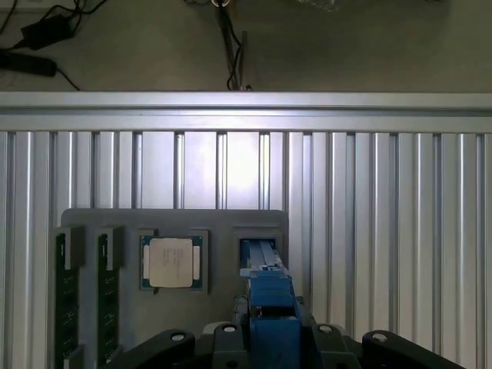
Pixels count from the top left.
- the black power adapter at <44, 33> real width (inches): 3.7
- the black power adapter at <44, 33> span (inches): 7.7
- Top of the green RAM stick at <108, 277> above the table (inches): 1.2
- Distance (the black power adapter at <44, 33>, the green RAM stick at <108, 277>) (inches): 49.2
